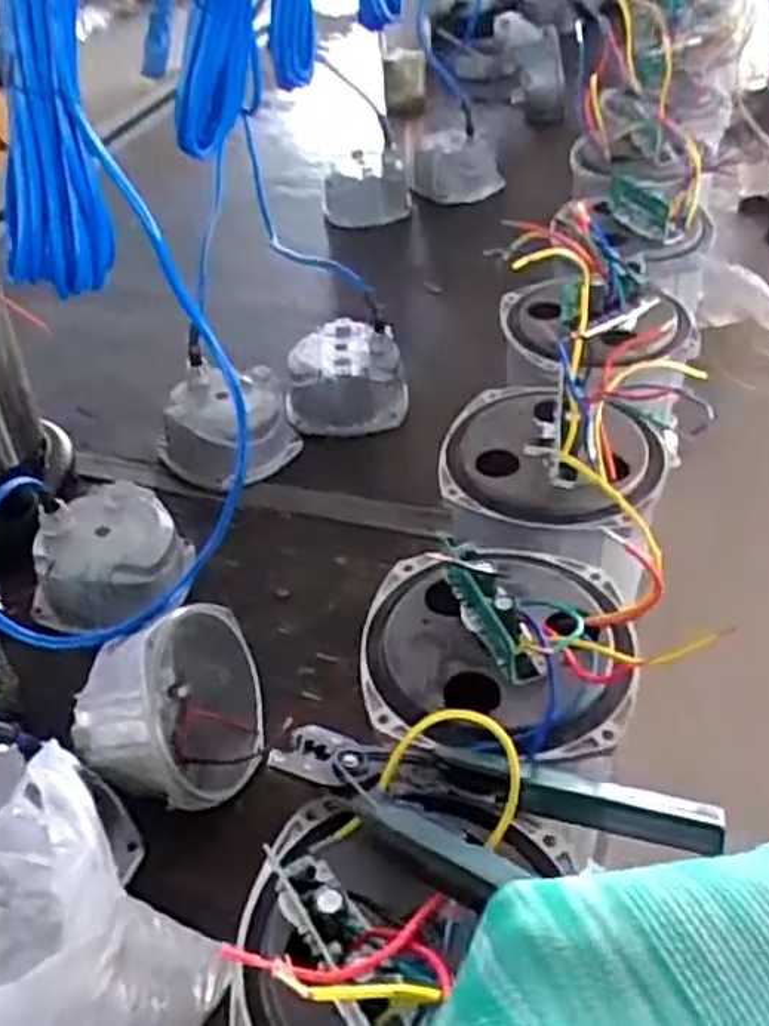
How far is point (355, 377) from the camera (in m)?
0.963
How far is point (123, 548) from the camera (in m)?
0.763
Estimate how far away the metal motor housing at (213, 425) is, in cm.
95.0
